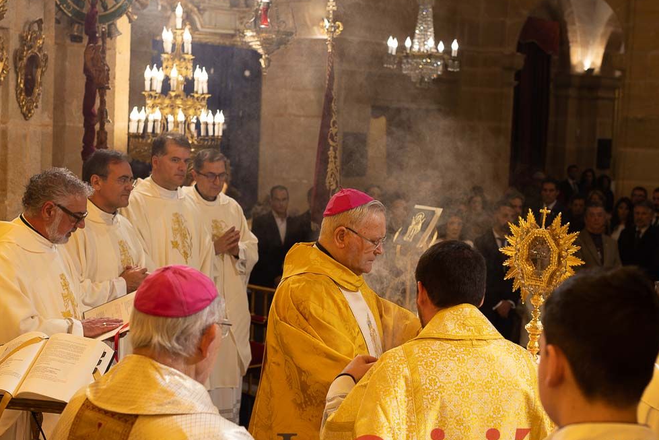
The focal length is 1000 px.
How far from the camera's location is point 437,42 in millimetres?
13454

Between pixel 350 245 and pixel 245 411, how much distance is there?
406 centimetres

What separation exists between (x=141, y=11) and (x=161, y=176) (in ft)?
15.0

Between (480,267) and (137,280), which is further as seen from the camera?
(137,280)

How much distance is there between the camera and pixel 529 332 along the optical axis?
13.7ft

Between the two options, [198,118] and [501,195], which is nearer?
[198,118]

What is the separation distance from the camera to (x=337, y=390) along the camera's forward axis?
11.8 ft

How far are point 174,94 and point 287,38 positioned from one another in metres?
2.33

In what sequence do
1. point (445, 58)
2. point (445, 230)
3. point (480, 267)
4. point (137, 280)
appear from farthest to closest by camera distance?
point (445, 58) > point (445, 230) > point (137, 280) > point (480, 267)

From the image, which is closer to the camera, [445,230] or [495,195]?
[445,230]

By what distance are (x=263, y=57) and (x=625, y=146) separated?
537 cm

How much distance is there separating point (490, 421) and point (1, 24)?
4.70m

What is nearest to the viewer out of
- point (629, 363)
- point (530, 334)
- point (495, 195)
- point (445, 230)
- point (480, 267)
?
point (629, 363)

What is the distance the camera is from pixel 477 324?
3369mm

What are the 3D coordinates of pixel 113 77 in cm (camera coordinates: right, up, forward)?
(-197, 129, 916)

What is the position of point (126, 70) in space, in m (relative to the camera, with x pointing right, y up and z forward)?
(-1.94, 1.43, 9.62)

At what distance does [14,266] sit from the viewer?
478cm

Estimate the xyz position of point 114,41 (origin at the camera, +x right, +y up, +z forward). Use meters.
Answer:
(-1.95, 1.62, 9.15)

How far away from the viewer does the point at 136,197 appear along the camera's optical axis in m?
7.22

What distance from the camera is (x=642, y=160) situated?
13.4 m

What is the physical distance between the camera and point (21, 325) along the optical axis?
4693 millimetres

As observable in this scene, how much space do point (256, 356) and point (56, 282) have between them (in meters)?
3.10

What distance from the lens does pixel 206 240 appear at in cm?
752
